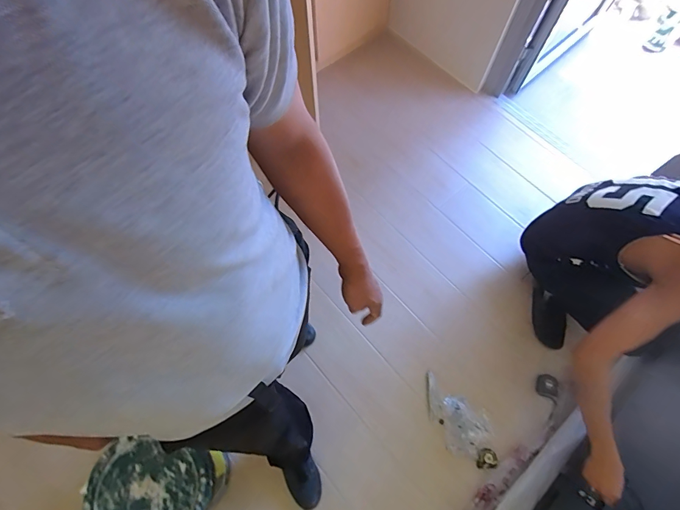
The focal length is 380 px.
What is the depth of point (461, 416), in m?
1.278
